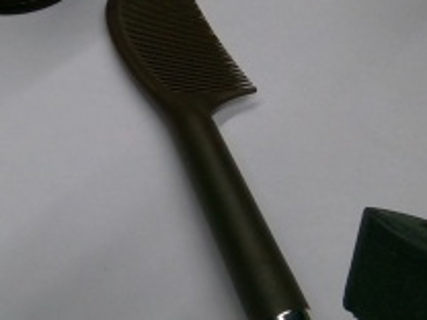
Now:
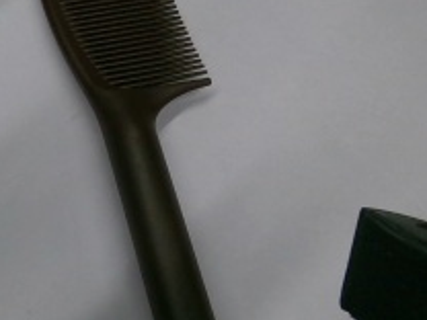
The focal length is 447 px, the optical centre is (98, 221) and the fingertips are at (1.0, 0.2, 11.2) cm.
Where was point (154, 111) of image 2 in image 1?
[212, 109]
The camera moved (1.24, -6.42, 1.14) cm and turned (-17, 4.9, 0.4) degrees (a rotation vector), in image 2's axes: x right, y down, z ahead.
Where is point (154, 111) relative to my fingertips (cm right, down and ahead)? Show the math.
In image 1: (212, 109)
Lens distortion: small
Corrected for the turn = (212, 109) rotated by (17, -4.9, -0.4) degrees = (183, -45)
Disparity in y = -45 - 111 = -156 px
Pixels from centre = -45 - 221 = -266 px
Depth = (focal length * move down - pixels from centre * move ahead) / disparity = (447 * (-6.42) - (-266) * 1.14) / (-156) = (-2869.74 - (-303.24)) / (-156) = -2566.5 / (-156) = 16.5 cm
Right of the camera = (x - centre x) * depth / focal length = (154 - 98) * 16.5 / 447 = 2.1 cm
Down from the camera = (y - centre y) * depth / focal length = (111 - 221) * 16.5 / 447 = -4.1 cm
Offset = (right, down, depth) - fingertips = (2.1, -4.1, 16.5) - (1.0, 0.2, 11.2) = (1.1, -4.3, 5.3) cm
Would closing now pinch that exact spot? no
